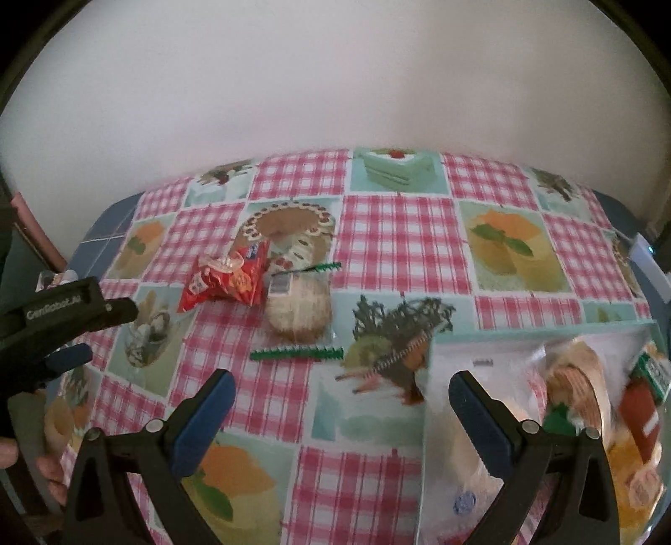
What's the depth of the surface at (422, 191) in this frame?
approximately 26 centimetres

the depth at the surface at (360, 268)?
approximately 22 centimetres

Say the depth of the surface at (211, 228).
approximately 28 centimetres

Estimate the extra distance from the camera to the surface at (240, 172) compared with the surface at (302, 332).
approximately 13 centimetres

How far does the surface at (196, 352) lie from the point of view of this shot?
approximately 19 centimetres

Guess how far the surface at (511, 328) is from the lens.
approximately 17 centimetres

